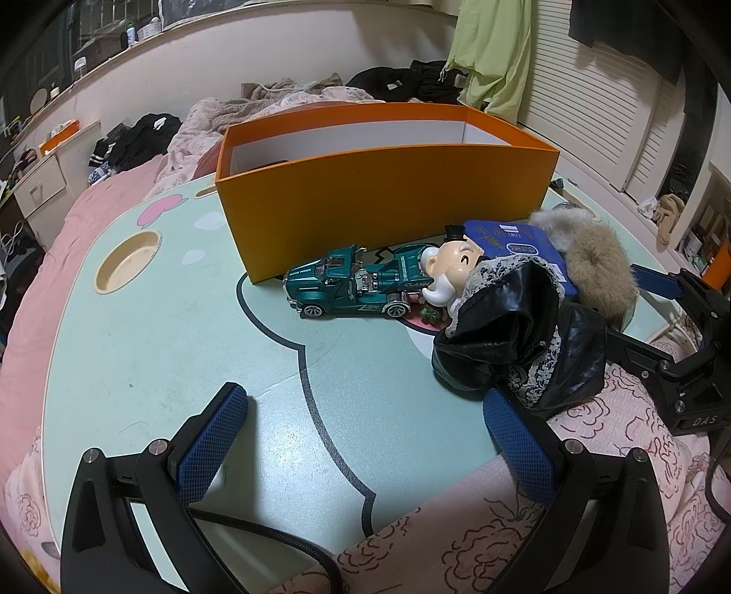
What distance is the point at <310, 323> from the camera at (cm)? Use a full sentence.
The point at <310, 323> sits 13.9 cm from the camera.
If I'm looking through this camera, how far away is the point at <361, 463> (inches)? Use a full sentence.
The range from the camera to the point at <361, 463> is 3.8 in.
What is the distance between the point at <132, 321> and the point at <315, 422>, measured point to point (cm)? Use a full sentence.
The distance of the point at <132, 321> from the point at <315, 422> is about 14.0 cm.
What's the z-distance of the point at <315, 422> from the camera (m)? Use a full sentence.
In camera coordinates, the point at <315, 422> has a depth of 0.108 m.
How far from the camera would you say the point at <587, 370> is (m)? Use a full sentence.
The range from the camera to the point at <587, 370> is 0.082 m.
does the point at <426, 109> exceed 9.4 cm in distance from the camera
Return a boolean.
true
